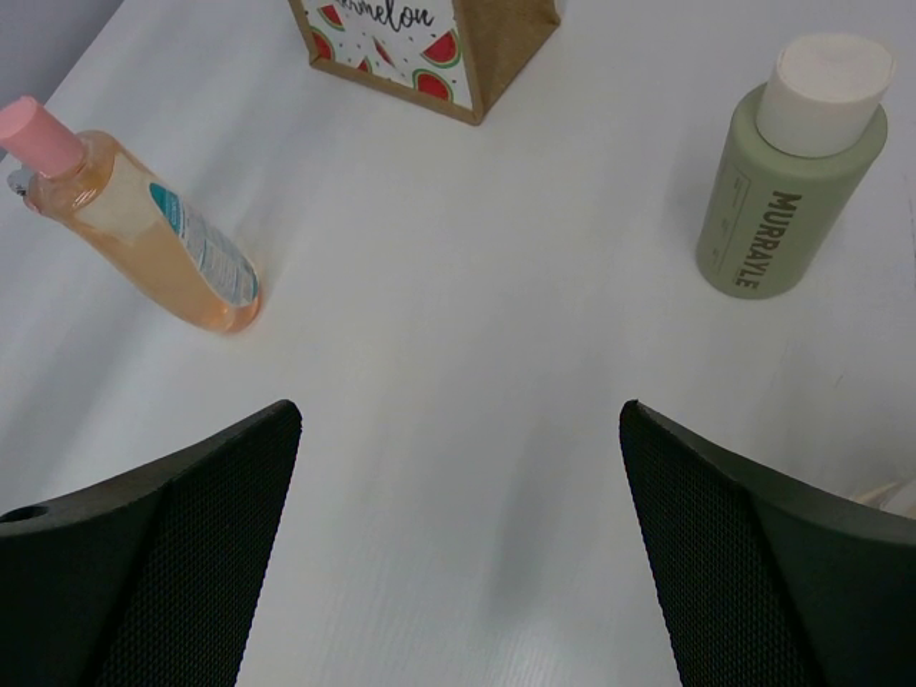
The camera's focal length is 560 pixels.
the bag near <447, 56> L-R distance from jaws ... 0.5 in to the left.
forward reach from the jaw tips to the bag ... 15.2 in.
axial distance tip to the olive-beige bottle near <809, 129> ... 6.1 in.
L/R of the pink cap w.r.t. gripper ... Left.
